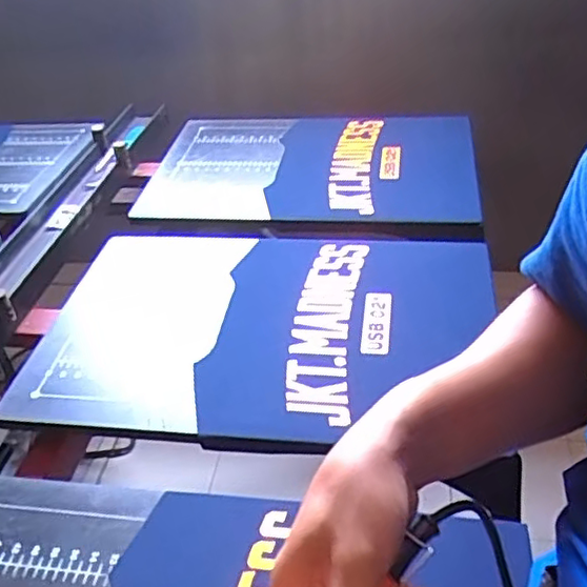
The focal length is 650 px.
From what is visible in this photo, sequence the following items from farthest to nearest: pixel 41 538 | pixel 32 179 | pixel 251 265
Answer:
pixel 32 179 > pixel 251 265 > pixel 41 538

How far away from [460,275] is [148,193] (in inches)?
24.36

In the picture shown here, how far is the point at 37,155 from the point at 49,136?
0.265 ft

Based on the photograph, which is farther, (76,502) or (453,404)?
(76,502)

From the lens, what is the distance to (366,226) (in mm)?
1092

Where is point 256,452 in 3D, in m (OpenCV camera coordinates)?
(-0.042, 0.179, 0.736)

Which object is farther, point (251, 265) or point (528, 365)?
point (251, 265)

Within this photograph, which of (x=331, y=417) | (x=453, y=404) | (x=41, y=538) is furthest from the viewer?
(x=331, y=417)

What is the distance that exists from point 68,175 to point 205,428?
746 mm

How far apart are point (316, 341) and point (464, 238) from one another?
341 mm

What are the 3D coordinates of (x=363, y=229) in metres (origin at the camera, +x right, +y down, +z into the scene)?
(0.116, -0.106, 1.085)

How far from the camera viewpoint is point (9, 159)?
144.8 cm

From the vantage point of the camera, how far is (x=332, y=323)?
88.4cm

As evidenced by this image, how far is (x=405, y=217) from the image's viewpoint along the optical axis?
1109 millimetres

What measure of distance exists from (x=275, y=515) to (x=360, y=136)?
0.932 m

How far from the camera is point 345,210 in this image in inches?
44.88

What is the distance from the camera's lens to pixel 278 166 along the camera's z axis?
1.308 meters

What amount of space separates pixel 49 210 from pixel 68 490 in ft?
2.067

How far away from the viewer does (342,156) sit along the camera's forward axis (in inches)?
52.04

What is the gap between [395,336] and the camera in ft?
2.793

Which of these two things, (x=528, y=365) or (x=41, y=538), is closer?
(x=528, y=365)

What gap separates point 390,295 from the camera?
922mm

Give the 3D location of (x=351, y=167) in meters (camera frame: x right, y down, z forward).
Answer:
(0.114, -0.245, 1.274)
